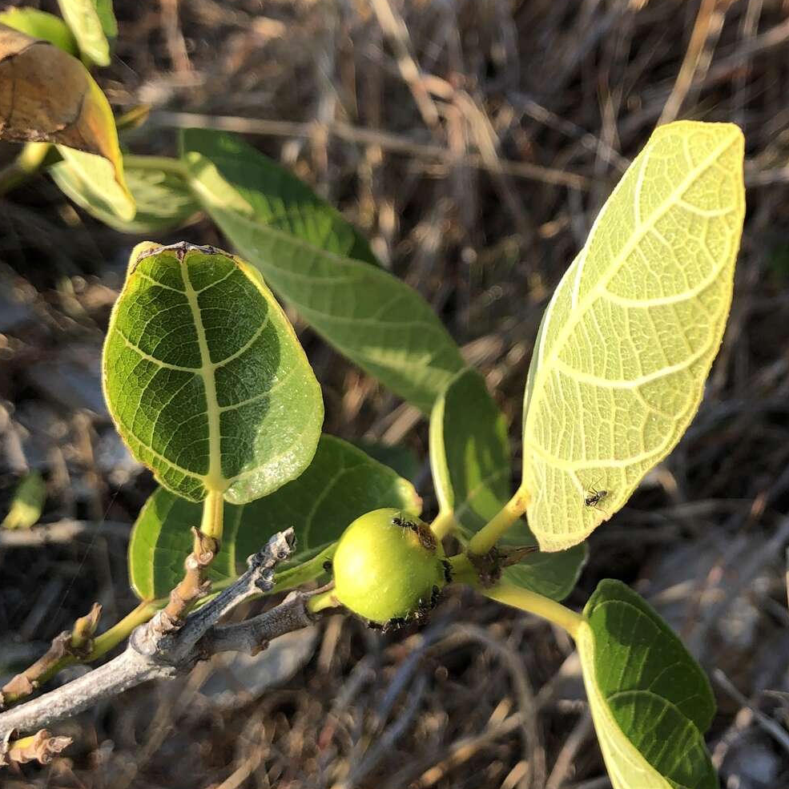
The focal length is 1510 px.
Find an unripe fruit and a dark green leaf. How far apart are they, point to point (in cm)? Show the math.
Unripe fruit: pixel (388, 567), depth ≈ 20.7 cm
Dark green leaf: pixel (672, 786), depth ≈ 22.6 cm
Gap in the image plane ≈ 5.4 cm
Depth gap = 22.6 − 20.7 = 1.9 cm
Total distance = √(gap in the image plane² + depth gap²) = √(5.4² + 1.9²) = 5.7 cm
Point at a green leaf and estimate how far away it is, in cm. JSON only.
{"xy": [631, 332], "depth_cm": 19.7}
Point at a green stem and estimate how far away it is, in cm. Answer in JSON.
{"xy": [537, 607], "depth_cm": 23.8}
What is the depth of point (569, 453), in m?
0.21
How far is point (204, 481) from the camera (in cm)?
22.8
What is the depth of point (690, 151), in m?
0.19
